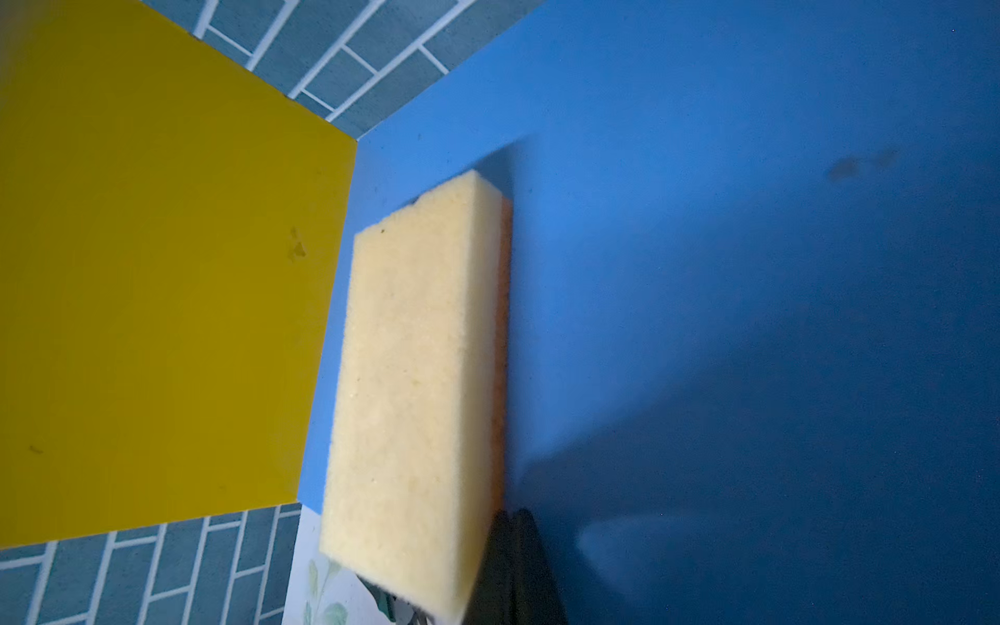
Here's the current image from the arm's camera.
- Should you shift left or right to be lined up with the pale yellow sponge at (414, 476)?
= left
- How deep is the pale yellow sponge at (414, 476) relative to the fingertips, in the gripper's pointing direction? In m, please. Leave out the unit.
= 0.010
